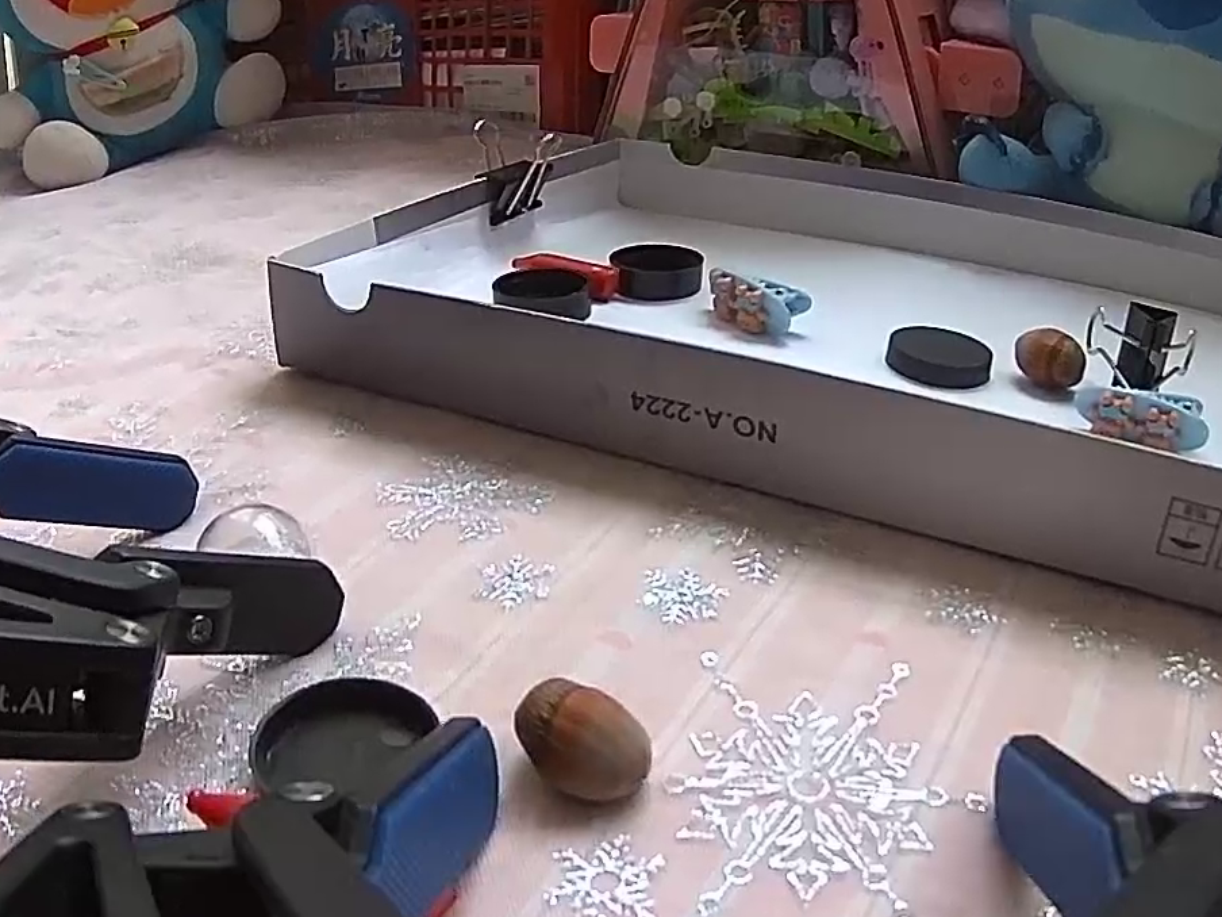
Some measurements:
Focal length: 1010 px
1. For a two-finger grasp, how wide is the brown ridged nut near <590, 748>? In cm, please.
2.3 cm.
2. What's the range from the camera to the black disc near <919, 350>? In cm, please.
30.6 cm.
